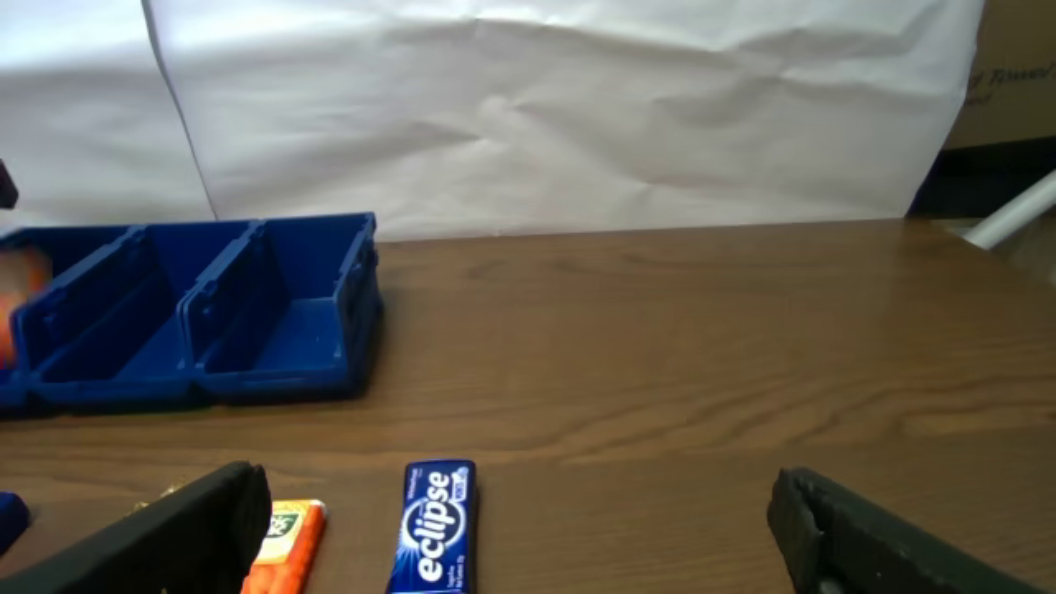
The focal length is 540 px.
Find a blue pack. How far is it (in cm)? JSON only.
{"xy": [438, 522], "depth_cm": 26.3}
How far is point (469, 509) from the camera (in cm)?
27.1
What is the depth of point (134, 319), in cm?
43.4
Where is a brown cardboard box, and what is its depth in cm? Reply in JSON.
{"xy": [1010, 104], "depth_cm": 67.9}
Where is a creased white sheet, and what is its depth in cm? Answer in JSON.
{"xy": [96, 157], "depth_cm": 54.3}
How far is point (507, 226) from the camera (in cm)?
62.3
